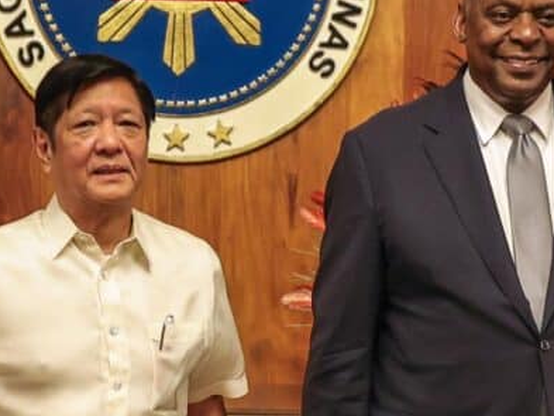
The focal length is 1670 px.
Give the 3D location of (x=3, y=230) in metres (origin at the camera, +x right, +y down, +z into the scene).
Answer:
(-0.38, 0.03, 2.29)

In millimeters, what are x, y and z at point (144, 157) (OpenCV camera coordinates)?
(-182, -70, 2288)

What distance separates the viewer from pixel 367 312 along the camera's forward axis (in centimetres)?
226

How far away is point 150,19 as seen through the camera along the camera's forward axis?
3.85m

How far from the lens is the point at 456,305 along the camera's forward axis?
222cm

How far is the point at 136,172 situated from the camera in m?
2.26

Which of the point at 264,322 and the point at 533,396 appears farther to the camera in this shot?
the point at 264,322

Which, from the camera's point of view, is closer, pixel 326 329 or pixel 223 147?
pixel 326 329

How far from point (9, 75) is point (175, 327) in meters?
1.68

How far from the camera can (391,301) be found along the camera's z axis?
7.49ft

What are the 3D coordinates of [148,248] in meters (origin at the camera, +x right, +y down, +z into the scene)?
(-0.18, 0.06, 2.31)

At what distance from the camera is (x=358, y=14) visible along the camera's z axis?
387 cm

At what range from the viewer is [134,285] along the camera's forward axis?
2.27m

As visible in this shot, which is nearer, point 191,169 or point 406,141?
point 406,141

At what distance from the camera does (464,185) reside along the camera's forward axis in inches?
88.8

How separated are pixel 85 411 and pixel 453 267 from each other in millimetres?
521

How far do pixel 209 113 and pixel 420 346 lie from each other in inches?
67.6

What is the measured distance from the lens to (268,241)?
12.8 feet

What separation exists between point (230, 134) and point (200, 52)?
0.66ft

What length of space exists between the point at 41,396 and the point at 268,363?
5.70 ft

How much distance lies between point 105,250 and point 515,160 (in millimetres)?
573
